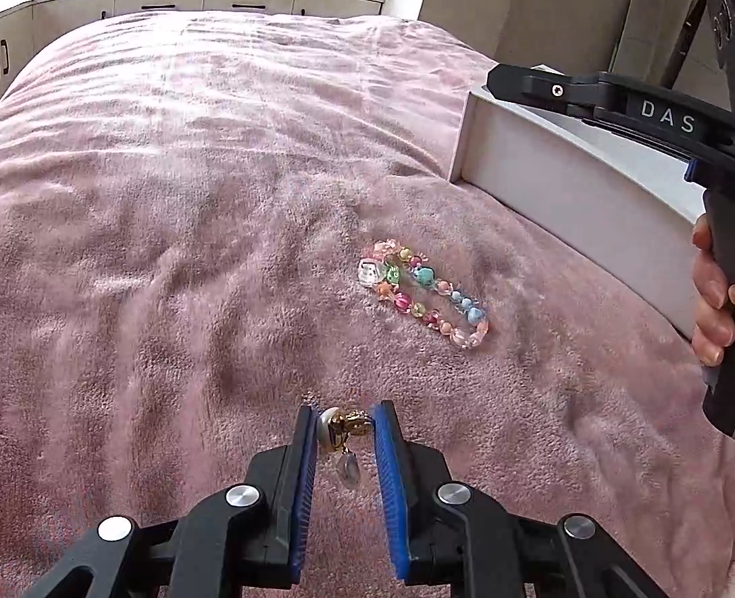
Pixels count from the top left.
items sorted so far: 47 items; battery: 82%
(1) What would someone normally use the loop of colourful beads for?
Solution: It is normally worn as jewellery, such as a bracelet around the wrist.
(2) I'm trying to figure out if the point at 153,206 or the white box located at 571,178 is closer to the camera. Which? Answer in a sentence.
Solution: Of the point at 153,206 and the white box located at 571,178, the shallower in depth is the point at 153,206.
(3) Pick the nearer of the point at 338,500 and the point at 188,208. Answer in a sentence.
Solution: Out of the point at 338,500 and the point at 188,208, closest to the camera is the point at 338,500.
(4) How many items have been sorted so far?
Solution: So far, 47 items have been sorted.
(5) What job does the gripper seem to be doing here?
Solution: Picking up small jewellery
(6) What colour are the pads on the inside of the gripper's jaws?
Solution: Blue
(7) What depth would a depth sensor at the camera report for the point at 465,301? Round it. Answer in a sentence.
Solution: The distance from the camera to the point at 465,301 is 0.26 meters.
